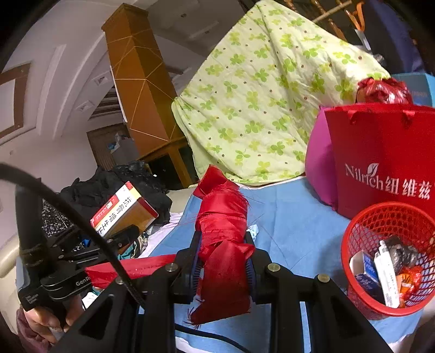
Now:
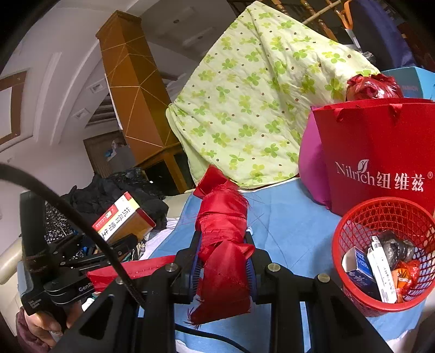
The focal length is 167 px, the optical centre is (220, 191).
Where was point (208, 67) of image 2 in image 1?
[216, 61]
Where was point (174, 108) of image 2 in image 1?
[180, 101]
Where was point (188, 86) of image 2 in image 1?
[194, 80]
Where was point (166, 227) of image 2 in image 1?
[169, 222]
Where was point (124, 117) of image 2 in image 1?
[129, 110]
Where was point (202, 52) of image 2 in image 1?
[210, 47]
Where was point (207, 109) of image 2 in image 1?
[213, 104]
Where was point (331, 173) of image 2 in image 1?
[340, 174]
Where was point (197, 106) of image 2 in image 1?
[203, 100]
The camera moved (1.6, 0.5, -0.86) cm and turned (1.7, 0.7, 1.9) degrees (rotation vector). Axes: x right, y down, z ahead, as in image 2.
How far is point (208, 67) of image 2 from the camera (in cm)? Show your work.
Match in image 1: (216, 61)
Lens distortion: too large to triangulate
Estimated depth ~ 103.8 cm
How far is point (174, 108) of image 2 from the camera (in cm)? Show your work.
Match in image 1: (180, 101)
Lens distortion: too large to triangulate
Estimated depth ~ 125.1 cm
